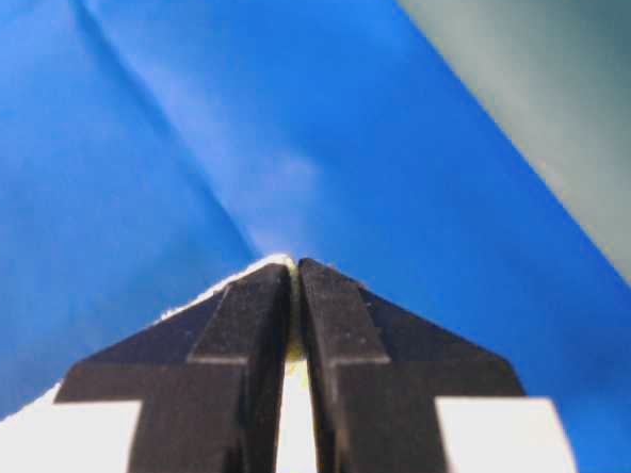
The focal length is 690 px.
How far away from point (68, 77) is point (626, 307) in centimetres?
26.5

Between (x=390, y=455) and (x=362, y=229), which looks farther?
(x=362, y=229)

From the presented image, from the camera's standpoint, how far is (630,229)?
0.290 m

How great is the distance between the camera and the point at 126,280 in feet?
0.933

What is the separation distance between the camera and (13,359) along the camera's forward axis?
272 mm

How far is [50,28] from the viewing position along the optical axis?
0.335 meters

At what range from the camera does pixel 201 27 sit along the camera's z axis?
0.333 metres

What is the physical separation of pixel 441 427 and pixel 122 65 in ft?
0.952

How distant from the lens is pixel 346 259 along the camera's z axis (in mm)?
286

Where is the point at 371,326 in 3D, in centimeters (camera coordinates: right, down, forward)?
(0.8, 1.3, 10.1)

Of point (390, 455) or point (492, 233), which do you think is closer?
point (390, 455)

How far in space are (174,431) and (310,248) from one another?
21.8 cm

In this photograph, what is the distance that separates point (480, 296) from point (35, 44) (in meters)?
0.237

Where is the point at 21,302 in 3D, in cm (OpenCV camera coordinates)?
(-12.1, 2.7, 28.2)

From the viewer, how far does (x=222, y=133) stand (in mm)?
310

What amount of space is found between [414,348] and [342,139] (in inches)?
8.80

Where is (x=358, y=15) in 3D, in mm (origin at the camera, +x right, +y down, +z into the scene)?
(21, -106, 334)

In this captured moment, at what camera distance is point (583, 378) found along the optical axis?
0.877 ft

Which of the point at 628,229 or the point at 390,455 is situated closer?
the point at 390,455

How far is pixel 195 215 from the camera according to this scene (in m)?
0.295

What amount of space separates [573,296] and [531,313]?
0.019 m
